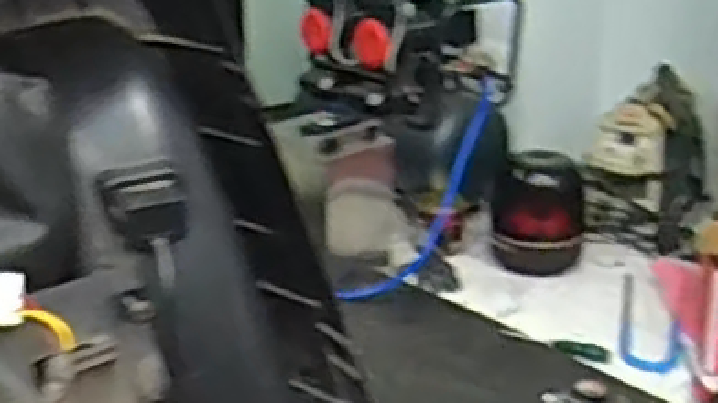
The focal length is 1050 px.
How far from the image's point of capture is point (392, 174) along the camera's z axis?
2226mm

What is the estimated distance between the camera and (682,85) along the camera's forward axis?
8.583ft

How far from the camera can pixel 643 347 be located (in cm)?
198.8

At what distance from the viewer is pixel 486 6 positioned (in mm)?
2317

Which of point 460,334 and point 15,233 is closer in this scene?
point 15,233

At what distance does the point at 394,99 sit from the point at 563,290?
564mm

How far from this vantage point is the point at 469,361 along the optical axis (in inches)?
75.27

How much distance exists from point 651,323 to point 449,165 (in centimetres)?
53.9

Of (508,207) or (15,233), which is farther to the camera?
(508,207)

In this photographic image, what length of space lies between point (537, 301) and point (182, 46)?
1.71 meters

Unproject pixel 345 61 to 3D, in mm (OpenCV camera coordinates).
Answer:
(-34, -328, 2460)

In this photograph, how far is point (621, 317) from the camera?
6.698ft

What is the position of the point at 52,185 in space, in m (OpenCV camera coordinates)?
(-0.126, -0.006, 0.422)

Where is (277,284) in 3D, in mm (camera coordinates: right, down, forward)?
(-43, 44, 551)

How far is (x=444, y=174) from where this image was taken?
2349 mm

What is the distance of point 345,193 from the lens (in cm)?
224.6

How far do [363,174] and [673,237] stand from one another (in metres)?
0.65

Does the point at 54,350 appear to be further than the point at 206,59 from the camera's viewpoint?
No

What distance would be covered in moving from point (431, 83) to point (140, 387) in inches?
77.87

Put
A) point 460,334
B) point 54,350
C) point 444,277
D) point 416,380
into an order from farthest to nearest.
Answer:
point 444,277
point 460,334
point 416,380
point 54,350

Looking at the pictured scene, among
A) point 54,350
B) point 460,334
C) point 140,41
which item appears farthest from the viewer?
point 460,334

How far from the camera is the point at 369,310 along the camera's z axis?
194.4cm

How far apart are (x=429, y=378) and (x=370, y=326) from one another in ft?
0.50
